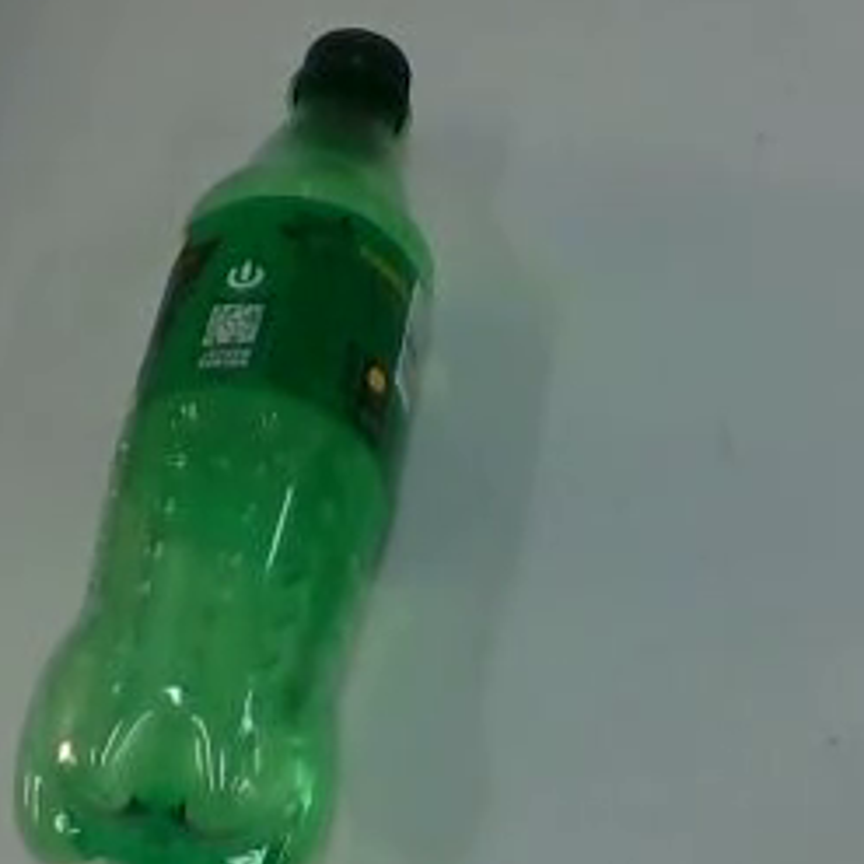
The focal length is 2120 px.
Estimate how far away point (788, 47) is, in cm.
61.5
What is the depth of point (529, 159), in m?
0.586
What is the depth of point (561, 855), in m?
0.444
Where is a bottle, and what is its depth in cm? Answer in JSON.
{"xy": [176, 753], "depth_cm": 40.9}
